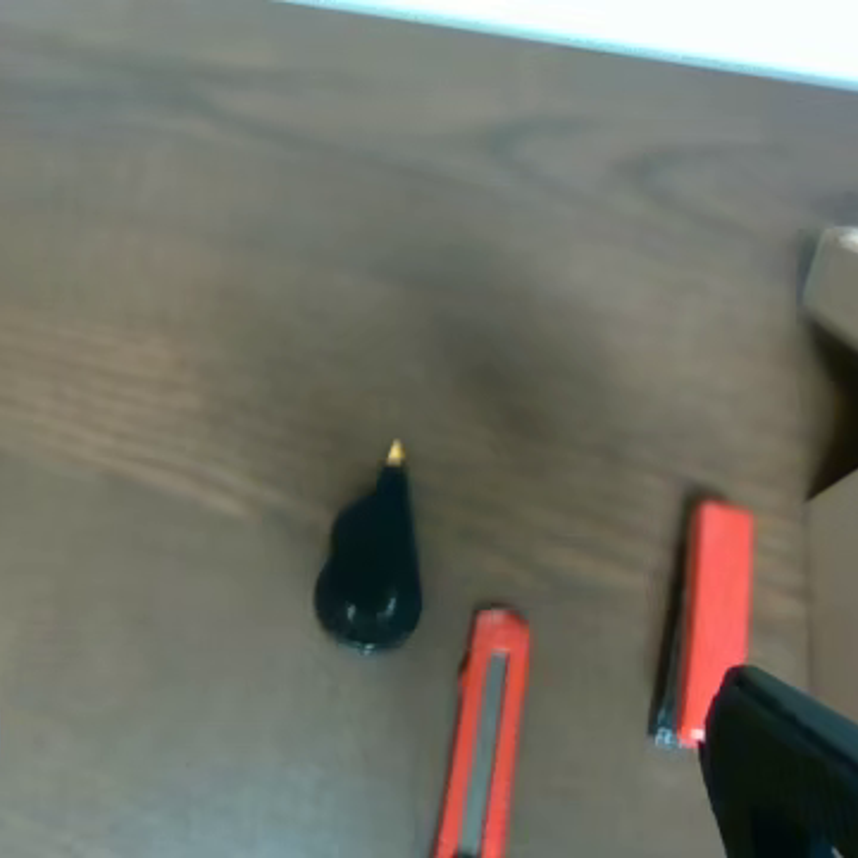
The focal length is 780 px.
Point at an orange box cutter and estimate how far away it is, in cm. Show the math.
Pixel: (477, 790)
Endpoints: (456, 731), (515, 739)
Apparent span = sqrt((515 - 456)^2 + (739 - 731)^2) = 60 px
Actual span ≈ 2.4 cm
Distance = focal length * actual span / apparent span = 780 * 2.4 / 60 = 31.2 cm
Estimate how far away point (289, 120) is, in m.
0.471
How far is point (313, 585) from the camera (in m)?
0.350
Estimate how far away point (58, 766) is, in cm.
32.0
